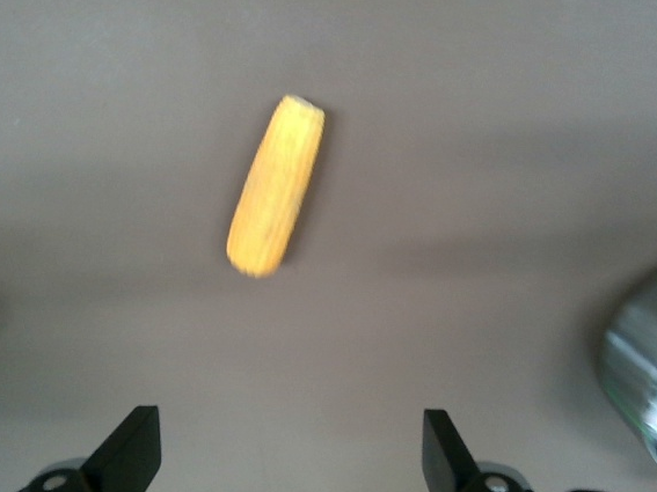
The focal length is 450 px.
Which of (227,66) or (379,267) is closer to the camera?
(227,66)

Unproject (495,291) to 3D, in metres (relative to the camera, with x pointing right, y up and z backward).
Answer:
(0.163, -0.044, -0.438)

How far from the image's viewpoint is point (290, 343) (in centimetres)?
46.9

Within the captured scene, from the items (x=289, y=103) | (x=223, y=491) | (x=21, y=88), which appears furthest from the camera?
(x=223, y=491)

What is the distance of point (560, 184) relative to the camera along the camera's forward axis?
399 mm

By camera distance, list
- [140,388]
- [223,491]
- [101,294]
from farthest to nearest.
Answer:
[223,491], [140,388], [101,294]

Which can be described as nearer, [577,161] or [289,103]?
[289,103]

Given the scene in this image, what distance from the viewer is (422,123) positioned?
1.263 ft

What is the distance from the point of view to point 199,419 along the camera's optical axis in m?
0.511

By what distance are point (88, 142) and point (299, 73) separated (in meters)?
0.201

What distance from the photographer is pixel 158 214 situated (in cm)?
42.4

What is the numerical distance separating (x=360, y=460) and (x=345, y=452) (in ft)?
0.071

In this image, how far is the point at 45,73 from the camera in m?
0.383

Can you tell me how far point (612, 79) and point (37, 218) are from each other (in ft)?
1.736

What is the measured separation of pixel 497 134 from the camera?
386 mm

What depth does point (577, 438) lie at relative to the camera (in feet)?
1.633

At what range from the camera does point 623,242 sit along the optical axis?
41.5cm

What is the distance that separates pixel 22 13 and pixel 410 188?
0.355 metres

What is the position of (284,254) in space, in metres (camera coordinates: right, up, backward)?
(-0.043, -0.008, -0.434)

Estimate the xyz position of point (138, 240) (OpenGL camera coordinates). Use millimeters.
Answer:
(-185, 6, -434)

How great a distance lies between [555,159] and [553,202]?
3.9 centimetres

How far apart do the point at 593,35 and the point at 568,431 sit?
404 mm

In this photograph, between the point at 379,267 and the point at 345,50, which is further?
the point at 379,267
